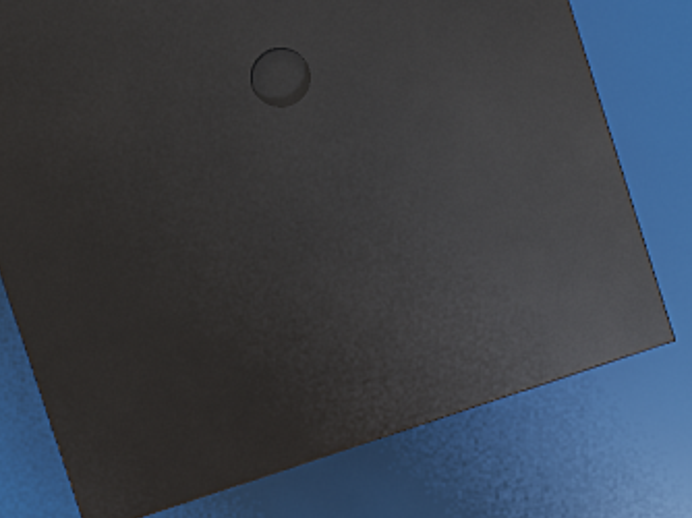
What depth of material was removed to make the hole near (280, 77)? 0.5 cm
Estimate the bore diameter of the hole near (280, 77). 1.5 cm
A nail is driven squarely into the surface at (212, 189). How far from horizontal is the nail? 90°
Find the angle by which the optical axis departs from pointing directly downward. 3°
